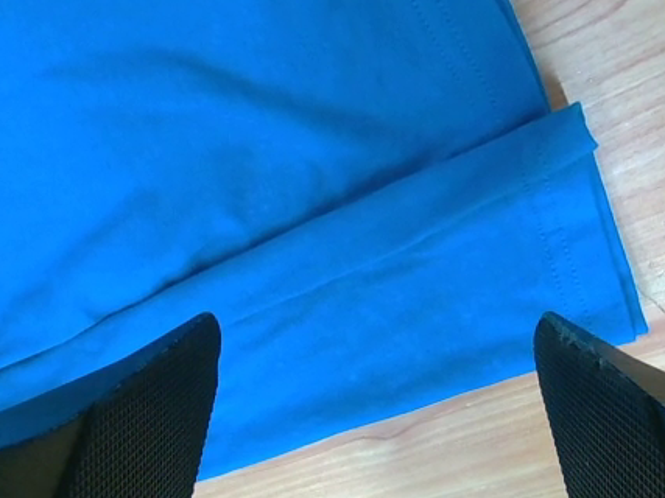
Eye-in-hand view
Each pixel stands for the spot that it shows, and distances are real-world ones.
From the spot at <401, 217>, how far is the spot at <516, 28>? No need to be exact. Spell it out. sixty-eight millimetres
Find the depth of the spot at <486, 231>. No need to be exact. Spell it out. two hundred eight millimetres
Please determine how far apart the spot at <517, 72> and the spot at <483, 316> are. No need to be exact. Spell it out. eighty-nine millimetres
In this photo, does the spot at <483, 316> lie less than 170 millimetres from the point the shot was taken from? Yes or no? no
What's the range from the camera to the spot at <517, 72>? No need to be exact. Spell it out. one hundred eighty-one millimetres
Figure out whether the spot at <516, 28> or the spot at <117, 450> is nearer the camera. the spot at <117, 450>
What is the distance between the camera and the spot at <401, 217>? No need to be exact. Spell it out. one hundred ninety-six millimetres
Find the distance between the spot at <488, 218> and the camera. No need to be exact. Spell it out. two hundred five millimetres
